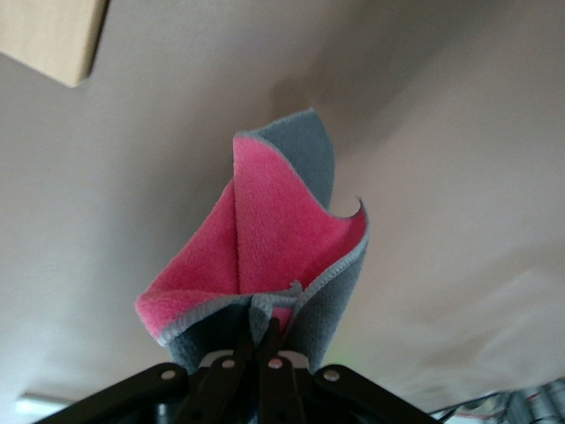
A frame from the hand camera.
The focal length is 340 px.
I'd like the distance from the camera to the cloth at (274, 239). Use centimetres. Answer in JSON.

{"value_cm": 17.1}

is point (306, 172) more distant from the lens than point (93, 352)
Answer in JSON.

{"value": false}

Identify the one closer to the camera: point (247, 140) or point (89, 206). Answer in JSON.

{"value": "point (247, 140)"}

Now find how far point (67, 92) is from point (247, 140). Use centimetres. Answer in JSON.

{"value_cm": 19.9}

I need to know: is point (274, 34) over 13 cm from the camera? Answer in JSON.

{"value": true}

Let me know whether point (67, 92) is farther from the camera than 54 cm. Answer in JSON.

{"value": false}

